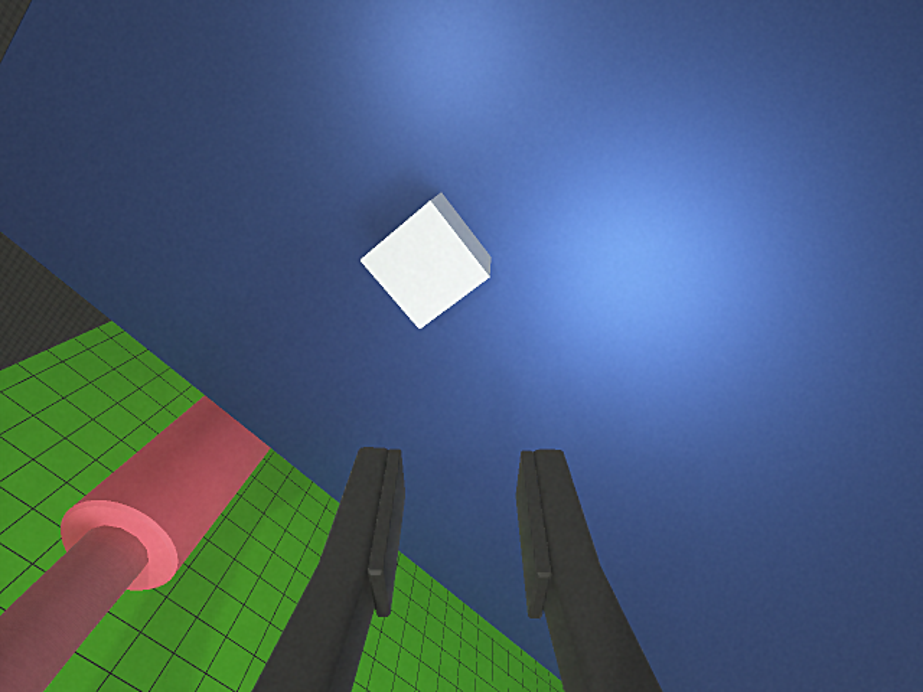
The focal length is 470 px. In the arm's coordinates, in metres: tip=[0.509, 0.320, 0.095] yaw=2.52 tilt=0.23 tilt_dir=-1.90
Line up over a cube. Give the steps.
Cube: pixel (429, 261)
Spot straight below the gripper: (485, 263)
Gap right in the picture ≈ -0.026 m
Gap up in the picture ≈ 0.011 m
Picture right, in the arm's axes = (cos(yaw), sin(yaw)) = (cos(2.52), sin(2.52)) = (-0.813, 0.582)
Picture up, in the arm's axes = (-sin(yaw), cos(yaw)) = (-0.582, -0.813)
Move = gap right * picture right + gap up * picture up = -0.026 * (-0.813, 0.582) + 0.011 * (-0.582, -0.813) = (0.015, -0.024) m
Goal = tip + move = (0.509, 0.320) + (0.015, -0.024) = (0.524, 0.296) m
Distance to move = sqrt(0.015^2 + (-0.024)^2) = 0.028 m
Lined up already (within 0.02 m)? 0.028 >= 0.02, so no
